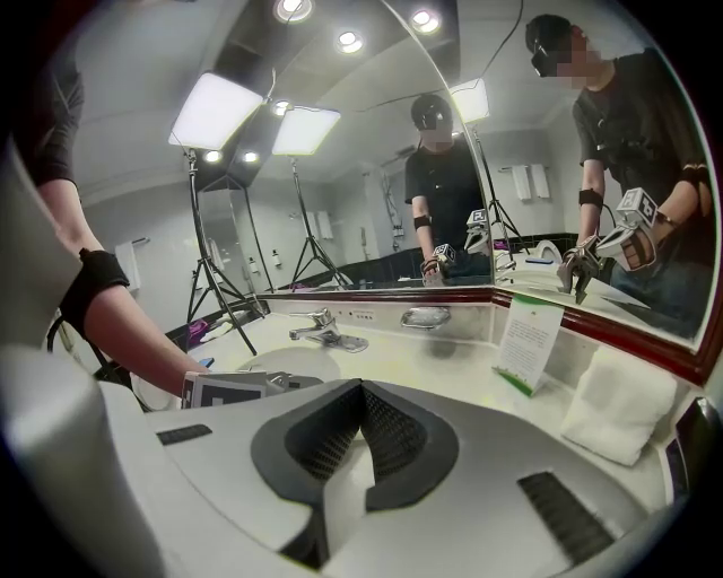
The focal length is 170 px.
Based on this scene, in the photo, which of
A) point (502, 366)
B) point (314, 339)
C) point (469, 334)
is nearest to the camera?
point (502, 366)

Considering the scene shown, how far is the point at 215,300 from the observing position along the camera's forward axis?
118.1cm

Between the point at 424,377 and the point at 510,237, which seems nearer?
the point at 424,377

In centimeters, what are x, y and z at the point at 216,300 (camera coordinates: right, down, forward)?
(-125.7, 7.6, 118.8)

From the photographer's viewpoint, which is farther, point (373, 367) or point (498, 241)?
point (498, 241)

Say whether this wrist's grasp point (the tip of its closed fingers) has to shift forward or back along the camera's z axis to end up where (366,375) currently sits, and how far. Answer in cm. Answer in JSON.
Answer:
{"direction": "forward", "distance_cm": 24.3}

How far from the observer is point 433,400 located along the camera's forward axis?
0.245 ft

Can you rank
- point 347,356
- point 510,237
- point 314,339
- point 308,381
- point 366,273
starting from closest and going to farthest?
point 308,381, point 347,356, point 314,339, point 510,237, point 366,273

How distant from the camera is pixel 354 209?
6.781ft

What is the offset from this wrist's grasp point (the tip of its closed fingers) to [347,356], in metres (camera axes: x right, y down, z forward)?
(-0.036, 0.119, 0.331)

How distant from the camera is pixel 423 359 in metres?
0.354

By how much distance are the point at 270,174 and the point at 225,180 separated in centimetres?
63.3

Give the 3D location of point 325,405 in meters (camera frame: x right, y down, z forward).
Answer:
(-0.018, 0.055, 0.072)

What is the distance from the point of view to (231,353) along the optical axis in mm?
575

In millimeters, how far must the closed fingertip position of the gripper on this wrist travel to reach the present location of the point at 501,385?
287

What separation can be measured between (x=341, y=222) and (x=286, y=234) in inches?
31.56

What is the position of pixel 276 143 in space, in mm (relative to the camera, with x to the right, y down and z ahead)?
(-505, -857, 735)

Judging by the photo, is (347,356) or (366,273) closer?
(347,356)

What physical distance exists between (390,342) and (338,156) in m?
2.177

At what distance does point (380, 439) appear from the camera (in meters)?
0.082

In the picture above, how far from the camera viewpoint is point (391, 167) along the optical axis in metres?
1.999

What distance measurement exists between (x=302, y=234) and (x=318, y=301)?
1.442 metres

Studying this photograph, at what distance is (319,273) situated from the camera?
2.029 meters

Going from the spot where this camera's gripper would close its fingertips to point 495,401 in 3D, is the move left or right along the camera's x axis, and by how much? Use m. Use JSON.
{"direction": "right", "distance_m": 0.214}

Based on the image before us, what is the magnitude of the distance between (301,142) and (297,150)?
84 mm

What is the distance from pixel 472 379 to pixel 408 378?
12.2cm

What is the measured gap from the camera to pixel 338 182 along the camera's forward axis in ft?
6.673
